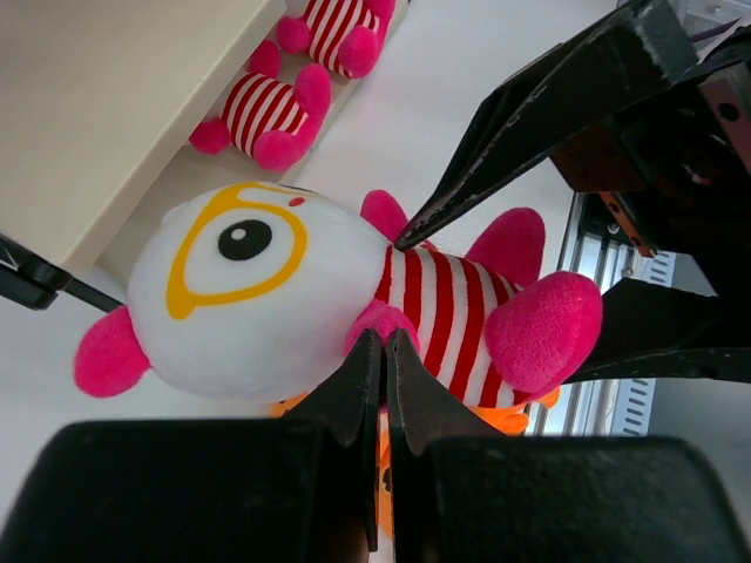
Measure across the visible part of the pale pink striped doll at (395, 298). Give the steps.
Physical size ≈ 16.9 cm
Edge pixels: (128, 287), (601, 307)
Apparent size = √((601 − 128)² + (307 − 287)²) = 473 px
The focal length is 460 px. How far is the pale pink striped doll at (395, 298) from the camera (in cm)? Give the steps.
Depth = focal length × physical size / apparent size = 460 × 16.9 / 473 = 16.4 cm
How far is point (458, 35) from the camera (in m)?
0.579
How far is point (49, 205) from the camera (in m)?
0.256
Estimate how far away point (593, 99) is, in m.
0.126
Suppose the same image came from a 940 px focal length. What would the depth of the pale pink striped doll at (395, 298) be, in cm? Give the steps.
Depth = focal length × physical size / apparent size = 940 × 16.9 / 473 = 33.6 cm
